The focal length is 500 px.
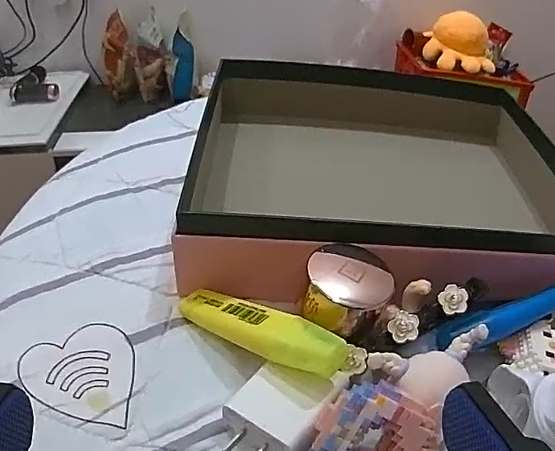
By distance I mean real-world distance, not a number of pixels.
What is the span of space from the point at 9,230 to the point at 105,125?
0.831 metres

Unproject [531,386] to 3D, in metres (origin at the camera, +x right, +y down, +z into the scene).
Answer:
(0.125, 0.076, 0.209)

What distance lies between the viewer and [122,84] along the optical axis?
46.93 inches

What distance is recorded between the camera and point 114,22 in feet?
3.681

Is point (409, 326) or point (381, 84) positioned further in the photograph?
point (381, 84)

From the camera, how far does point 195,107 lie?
48.2 cm

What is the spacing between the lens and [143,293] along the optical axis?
0.936ft

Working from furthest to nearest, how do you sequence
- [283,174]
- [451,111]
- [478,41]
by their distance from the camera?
[478,41], [451,111], [283,174]

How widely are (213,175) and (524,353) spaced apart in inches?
10.18

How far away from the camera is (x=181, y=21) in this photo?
1109 mm

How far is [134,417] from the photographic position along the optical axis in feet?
0.722

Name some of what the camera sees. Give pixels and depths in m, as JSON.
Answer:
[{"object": "heart drawing", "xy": [81, 375], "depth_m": 0.234}, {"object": "pink block toy", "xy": [378, 443], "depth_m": 0.194}, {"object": "blue pen", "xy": [507, 314], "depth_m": 0.248}, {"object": "box", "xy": [390, 250], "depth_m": 0.266}, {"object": "white charger", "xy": [278, 423], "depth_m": 0.207}, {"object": "yellow marker", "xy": [266, 334], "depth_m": 0.232}]

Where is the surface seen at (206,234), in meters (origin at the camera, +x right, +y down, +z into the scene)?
(-0.038, 0.005, 0.262)

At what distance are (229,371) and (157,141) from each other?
0.243m

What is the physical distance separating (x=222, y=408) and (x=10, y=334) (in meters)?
0.129

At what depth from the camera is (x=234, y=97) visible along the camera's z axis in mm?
455

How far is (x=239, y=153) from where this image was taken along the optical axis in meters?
0.414

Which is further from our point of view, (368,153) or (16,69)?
(16,69)
